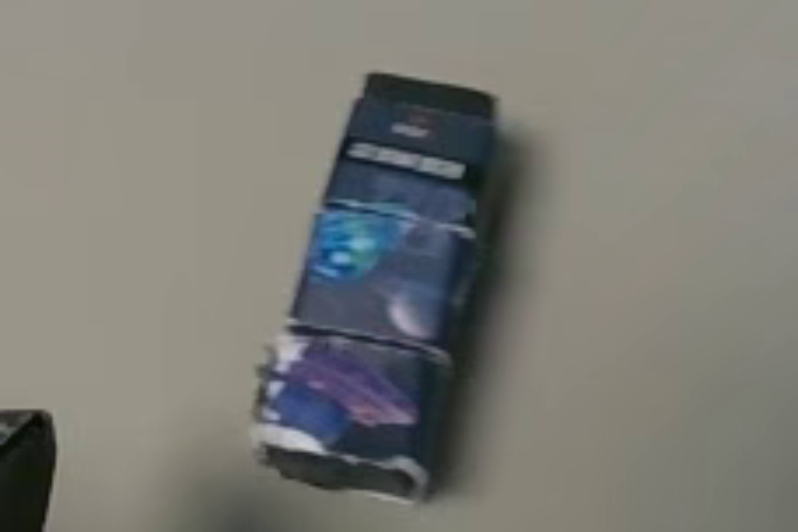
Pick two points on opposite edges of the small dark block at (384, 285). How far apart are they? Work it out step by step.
True size ≈ 4.5 cm
Edges: (341, 488), (428, 81)
Size in pixels = √((428 − 341)² + (488 − 81)²) = 416 px
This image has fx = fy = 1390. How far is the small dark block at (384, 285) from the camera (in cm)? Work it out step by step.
Distance from the camera = focal length × true size / size in pixels = 1390 × 4.5 / 416 = 15.0 cm
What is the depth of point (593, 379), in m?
0.153
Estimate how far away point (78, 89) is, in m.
0.171
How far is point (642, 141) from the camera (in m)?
0.162
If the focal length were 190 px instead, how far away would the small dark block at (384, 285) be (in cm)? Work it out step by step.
Distance from the camera = focal length × true size / size in pixels = 190 × 4.5 / 416 = 2.1 cm
